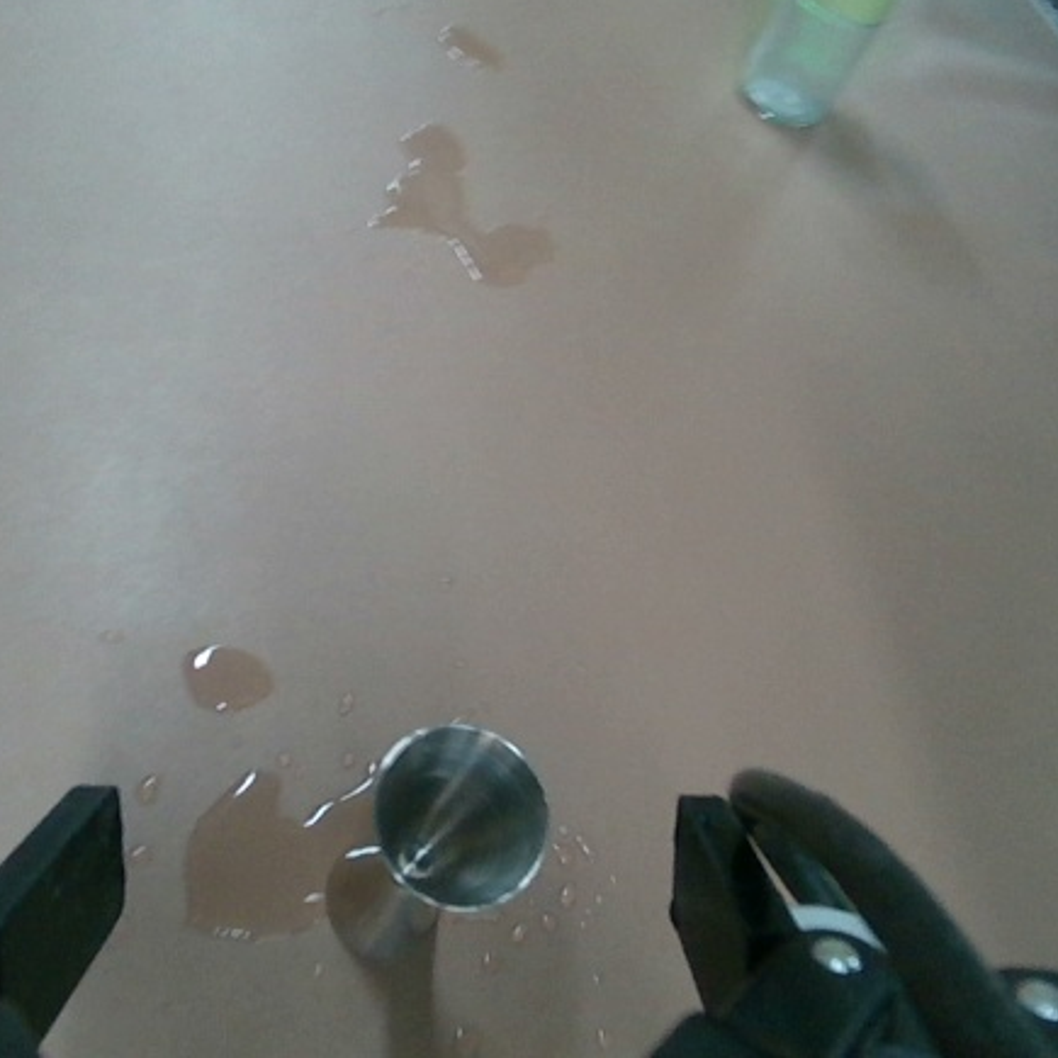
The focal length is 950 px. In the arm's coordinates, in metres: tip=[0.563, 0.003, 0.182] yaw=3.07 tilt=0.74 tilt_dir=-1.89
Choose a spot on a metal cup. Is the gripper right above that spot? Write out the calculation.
Metal cup: at (451, 825)
Going straight down, the gripper lands at: (307, 996)
Error right in the picture: about 0.030 m
Error up in the picture: about 0.031 m
Picture right, in the arm's axes = (cos(yaw), sin(yaw)) = (cos(3.07), sin(3.07)) = (-0.997, 0.072)
Picture up, in the arm's axes = (-sin(yaw), cos(yaw)) = (-0.072, -0.997)
Move = error right * picture right + error up * picture up = 0.030 * (-0.997, 0.072) + 0.031 * (-0.072, -0.997) = (-0.032, -0.029) m
Goal = tip + move = (0.563, 0.003) + (-0.032, -0.029) = (0.531, -0.026) m
Length of the move = sqrt((-0.032)^2 + (-0.029)^2) = 0.043 m
Lined up (within 0.02 m)? 0.043 >= 0.02, so no
